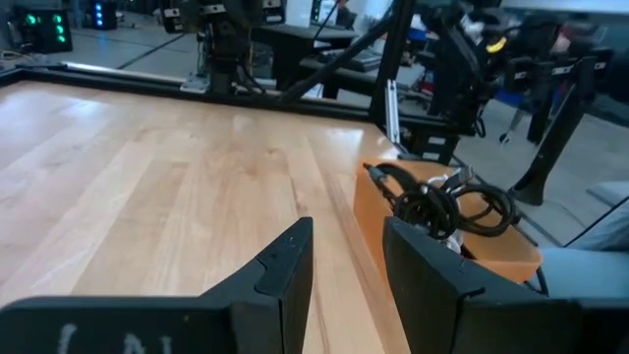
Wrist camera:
In camera coordinates, the point at column 54, row 24 has a depth of 138.0 inches.
The photo places the point at column 400, row 276 at a depth of 3.5 inches.
Seen from the camera, the point at column 492, row 284 lies at a depth of 2.4 inches.
In the real scene, the point at column 492, row 284 and the point at column 573, row 269 are separated by 35.9 inches, point to point.
The range from the camera to the point at column 573, row 269 is 29.3 inches.
The photo places the point at column 579, row 191 at a depth of 110.7 inches.
